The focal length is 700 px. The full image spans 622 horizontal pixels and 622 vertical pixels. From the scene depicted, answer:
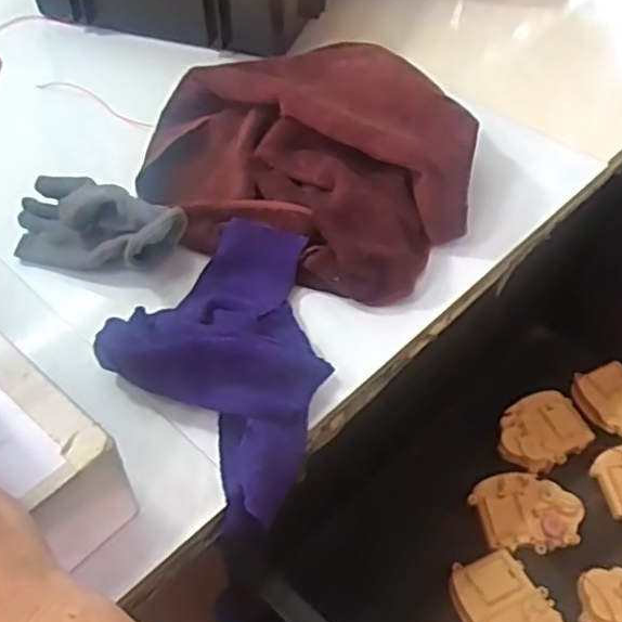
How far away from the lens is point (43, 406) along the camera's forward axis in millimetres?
331

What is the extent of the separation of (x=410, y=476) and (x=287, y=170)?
38.6 centimetres

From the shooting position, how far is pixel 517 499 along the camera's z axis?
667 millimetres

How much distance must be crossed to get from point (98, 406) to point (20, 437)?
9.0cm

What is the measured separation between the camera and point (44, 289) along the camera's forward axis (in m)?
0.469

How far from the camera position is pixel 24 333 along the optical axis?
17.81 inches

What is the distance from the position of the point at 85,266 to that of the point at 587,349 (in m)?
0.576

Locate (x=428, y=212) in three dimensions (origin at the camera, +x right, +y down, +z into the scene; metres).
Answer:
(0.080, -0.067, 0.485)

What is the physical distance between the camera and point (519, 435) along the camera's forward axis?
704 mm

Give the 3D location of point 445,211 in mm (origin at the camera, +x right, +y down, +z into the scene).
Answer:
(91, -67, 484)

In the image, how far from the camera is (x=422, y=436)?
736 mm

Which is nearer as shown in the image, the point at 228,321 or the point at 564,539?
the point at 228,321

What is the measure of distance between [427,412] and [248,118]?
0.351 metres

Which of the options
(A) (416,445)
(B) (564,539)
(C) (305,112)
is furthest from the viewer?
(A) (416,445)

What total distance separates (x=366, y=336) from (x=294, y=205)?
109 mm

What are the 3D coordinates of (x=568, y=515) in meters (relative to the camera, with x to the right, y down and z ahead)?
(0.236, 0.188, 0.656)

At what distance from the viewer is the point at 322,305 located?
46.6cm

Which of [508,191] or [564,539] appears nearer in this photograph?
[508,191]

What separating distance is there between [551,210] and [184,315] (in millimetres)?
286

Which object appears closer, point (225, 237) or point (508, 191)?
point (225, 237)

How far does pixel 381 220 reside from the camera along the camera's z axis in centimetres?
45.6

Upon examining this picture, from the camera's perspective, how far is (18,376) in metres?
0.340

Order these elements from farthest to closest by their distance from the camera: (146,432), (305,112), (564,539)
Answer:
(564,539) > (305,112) > (146,432)
